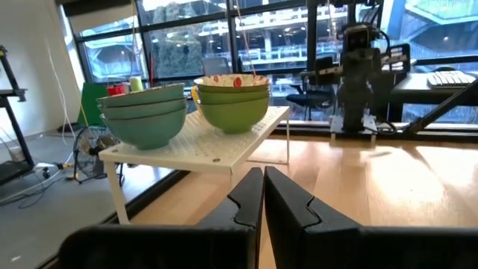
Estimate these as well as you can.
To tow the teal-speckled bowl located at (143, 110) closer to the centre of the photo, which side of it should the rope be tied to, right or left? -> right
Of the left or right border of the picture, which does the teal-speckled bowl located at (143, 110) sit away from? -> right
